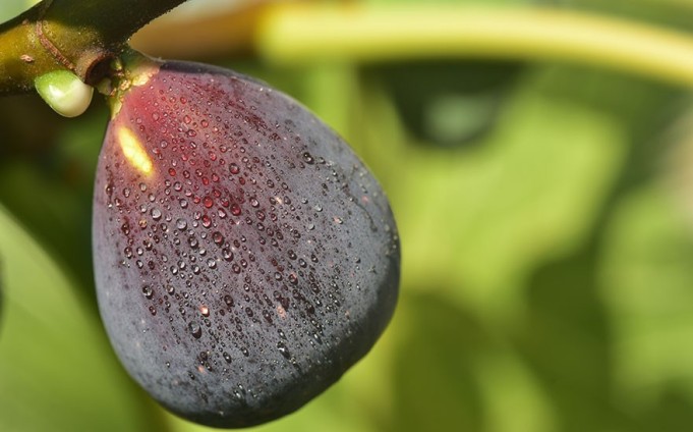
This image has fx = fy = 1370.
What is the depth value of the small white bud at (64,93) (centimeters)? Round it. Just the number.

18

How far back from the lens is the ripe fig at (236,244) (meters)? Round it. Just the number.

0.18

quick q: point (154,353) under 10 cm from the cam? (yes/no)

No

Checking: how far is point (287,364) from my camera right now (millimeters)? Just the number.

189

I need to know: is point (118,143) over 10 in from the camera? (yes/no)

No

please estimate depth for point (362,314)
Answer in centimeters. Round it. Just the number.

19

